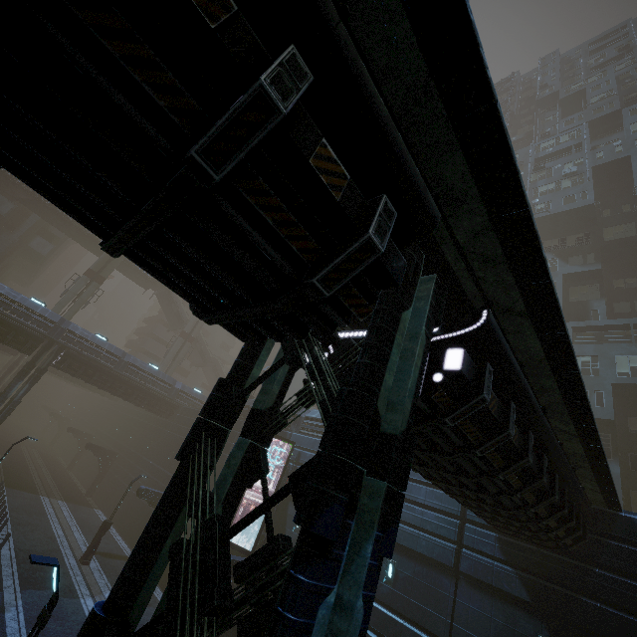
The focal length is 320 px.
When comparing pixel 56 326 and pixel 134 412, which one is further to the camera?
pixel 134 412

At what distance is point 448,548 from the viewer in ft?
43.1

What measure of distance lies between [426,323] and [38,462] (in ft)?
184

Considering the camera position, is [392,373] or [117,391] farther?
[117,391]

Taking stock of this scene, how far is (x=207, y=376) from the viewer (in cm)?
5553

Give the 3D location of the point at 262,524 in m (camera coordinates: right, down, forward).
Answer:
(-3.35, 12.24, 18.97)

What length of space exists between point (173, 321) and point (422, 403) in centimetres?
5259

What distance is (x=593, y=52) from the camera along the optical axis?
51781 mm

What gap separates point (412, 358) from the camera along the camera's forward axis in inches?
163

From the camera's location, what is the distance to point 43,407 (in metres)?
64.9

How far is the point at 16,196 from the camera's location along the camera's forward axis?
39406mm

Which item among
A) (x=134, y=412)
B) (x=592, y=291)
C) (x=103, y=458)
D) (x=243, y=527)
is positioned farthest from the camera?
(x=134, y=412)

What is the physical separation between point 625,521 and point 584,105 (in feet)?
195

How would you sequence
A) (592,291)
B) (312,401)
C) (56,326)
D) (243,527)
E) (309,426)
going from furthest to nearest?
(592,291)
(56,326)
(309,426)
(312,401)
(243,527)

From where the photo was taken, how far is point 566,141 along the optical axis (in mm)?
38906

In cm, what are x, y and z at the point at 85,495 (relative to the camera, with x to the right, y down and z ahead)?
(-2590, 1960, 3534)

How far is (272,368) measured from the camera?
467 cm

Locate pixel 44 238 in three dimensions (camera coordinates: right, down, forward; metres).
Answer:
(-43.29, -12.65, 50.28)

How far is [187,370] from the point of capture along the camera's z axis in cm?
6069

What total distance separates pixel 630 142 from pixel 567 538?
42103mm

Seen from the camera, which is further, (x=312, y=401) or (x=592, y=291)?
(x=592, y=291)

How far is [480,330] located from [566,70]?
244ft

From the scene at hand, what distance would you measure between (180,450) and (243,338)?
1.83 metres
